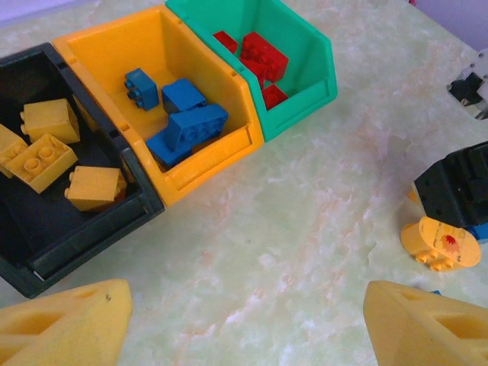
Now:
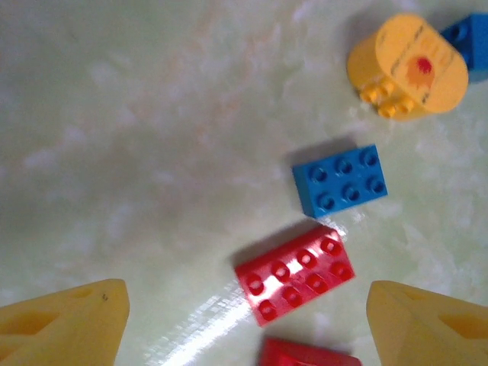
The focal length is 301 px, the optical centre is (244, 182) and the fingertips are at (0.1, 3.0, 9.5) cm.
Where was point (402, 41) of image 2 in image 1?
[433, 228]
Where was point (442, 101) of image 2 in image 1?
[469, 259]
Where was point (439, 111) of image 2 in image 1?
[470, 265]
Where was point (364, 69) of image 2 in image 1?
[414, 244]
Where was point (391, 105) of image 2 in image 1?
[438, 263]
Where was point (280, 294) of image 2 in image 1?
out of view
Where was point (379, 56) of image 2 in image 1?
[424, 238]
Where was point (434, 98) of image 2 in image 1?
[464, 258]
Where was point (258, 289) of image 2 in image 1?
out of view
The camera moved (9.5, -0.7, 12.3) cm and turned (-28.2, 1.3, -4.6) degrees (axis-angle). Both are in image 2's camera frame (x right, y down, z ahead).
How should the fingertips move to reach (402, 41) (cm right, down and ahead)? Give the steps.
In image 1: (433, 228)
Lens distortion: too large to triangulate
Depth ≈ 16.3 cm
Right of the camera ≈ 8.7 cm
Down from the camera ≈ -7.8 cm
From the fingertips = (right, down, depth) - fingertips = (8.7, -7.8, 16.3) - (0.1, 3.0, 9.5) = (8.6, -10.8, 6.8) cm
Would closing now pinch that exact spot? no
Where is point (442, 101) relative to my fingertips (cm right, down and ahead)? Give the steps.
In image 1: (469, 259)
Lens distortion: small, but the parallax is too slight for a reliable depth
Depth ≈ 16.9 cm
Right of the camera ≈ 11.3 cm
Down from the camera ≈ -4.7 cm
From the fingertips = (right, down, depth) - fingertips = (11.3, -4.7, 16.9) - (0.1, 3.0, 9.5) = (11.2, -7.7, 7.4) cm
Would closing now pinch that exact spot? no
